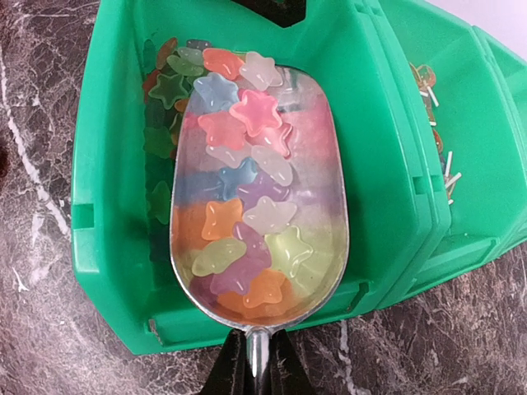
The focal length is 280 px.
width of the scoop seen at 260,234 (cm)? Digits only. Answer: 6.1
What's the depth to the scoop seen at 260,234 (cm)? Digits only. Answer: 9.6
